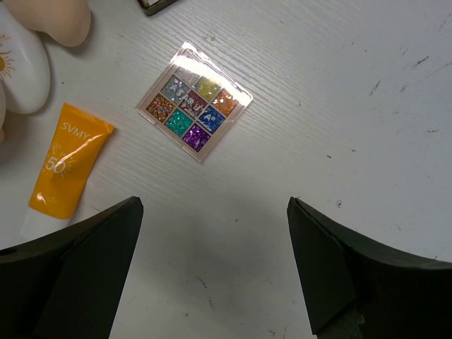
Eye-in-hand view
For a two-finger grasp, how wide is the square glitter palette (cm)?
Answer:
7.1
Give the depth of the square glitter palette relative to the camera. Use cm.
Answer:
23.1
